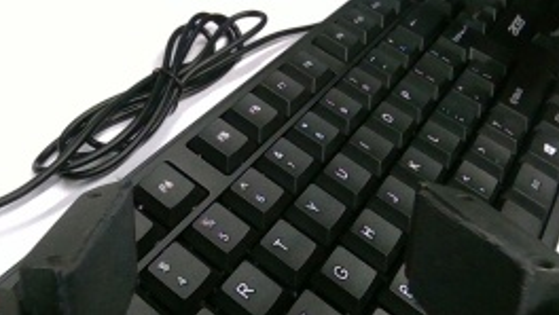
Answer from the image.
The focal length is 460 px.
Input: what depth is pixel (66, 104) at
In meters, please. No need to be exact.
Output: 0.18 meters.
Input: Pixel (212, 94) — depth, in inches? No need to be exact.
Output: 8 inches.
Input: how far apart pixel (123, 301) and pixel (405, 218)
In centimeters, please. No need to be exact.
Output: 10 centimeters.
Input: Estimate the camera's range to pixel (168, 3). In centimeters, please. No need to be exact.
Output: 24 centimeters.
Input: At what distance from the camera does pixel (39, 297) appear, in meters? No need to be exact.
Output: 0.06 meters.
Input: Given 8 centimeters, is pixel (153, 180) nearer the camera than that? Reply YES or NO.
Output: NO.
